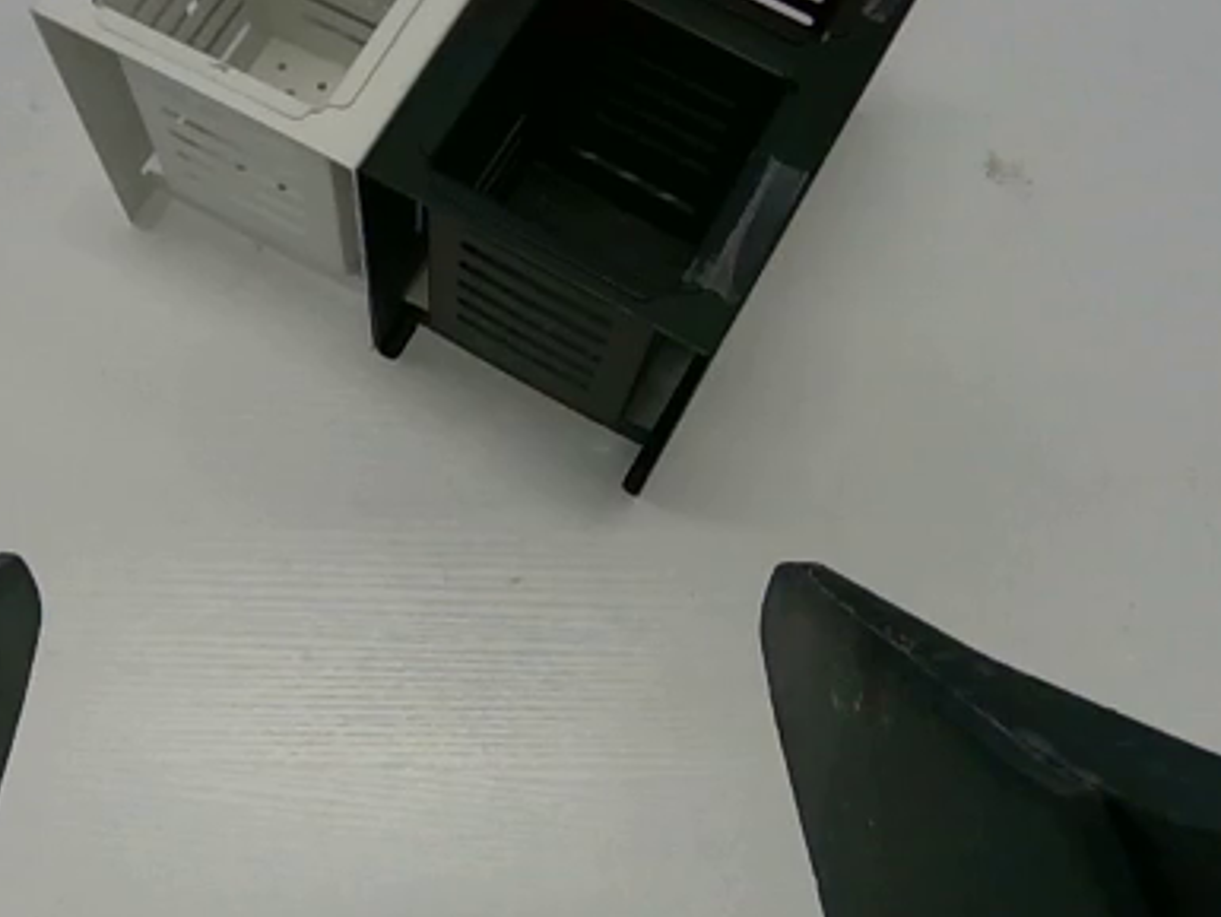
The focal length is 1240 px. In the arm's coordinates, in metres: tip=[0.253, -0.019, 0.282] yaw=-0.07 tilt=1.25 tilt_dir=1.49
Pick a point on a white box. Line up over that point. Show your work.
White box: at (242, 26)
Spot straight below the gripper: (418, 796)
Error right in the image ~ -0.063 m
Error up in the image ~ 0.258 m
Image right, in the arm's axes = (cos(yaw), sin(yaw)) = (cos(-0.07), sin(-0.07)) = (0.998, -0.070)
Image up, in the arm's axes = (-sin(yaw), cos(yaw)) = (0.070, 0.998)
Move = error right * image right + error up * image up = -0.063 * (0.998, -0.070) + 0.258 * (0.070, 0.998) = (-0.045, 0.262) m
New position = tip + move = (0.253, -0.019) + (-0.045, 0.262) = (0.208, 0.243) m
Distance to move = sqrt((-0.045)**2 + 0.262**2) = 0.266 m
Lined up before the move (within 0.02 m)? 0.266 >= 0.02, so no
